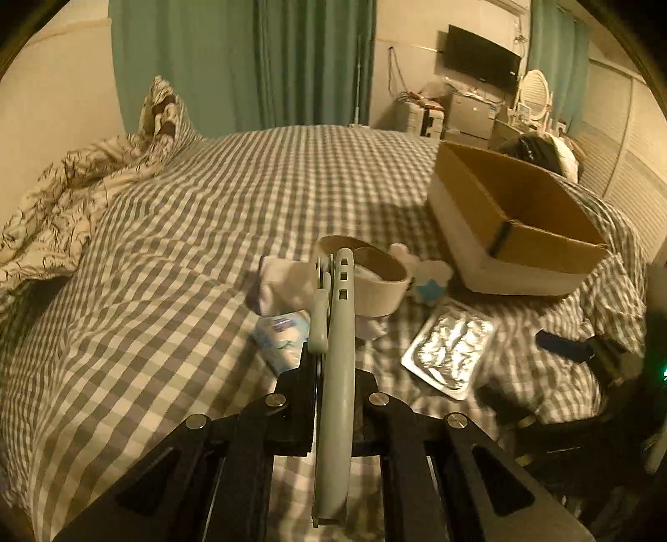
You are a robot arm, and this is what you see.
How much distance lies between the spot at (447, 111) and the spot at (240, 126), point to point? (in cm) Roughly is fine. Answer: 145 centimetres
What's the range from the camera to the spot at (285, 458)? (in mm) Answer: 125 millimetres
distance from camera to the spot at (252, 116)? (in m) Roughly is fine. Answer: 1.61 metres
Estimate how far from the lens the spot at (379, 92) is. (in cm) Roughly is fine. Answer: 161 centimetres
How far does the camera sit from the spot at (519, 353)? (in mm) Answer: 203 millimetres
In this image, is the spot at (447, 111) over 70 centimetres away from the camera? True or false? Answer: True
